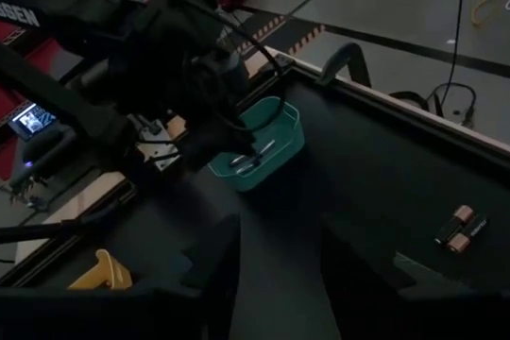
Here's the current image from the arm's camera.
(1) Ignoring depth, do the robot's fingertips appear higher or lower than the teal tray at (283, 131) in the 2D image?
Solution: The robot's fingertips are lower in the 2D image.
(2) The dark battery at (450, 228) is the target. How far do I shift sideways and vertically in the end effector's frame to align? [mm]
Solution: The gripper should go 197 mm right and 107 mm down.
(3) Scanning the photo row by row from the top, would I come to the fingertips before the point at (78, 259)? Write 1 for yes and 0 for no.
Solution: 1.
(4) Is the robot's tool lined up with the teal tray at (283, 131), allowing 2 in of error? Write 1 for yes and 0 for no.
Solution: 0
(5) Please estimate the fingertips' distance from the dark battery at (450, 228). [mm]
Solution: Distance is 284 mm.
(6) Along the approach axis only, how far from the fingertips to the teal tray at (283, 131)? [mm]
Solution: About 413 mm.
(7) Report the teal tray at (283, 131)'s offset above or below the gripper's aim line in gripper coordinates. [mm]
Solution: The up/down move of the end effector in its own frame that lines it up with the teal tray at (283, 131) is 64 mm down.
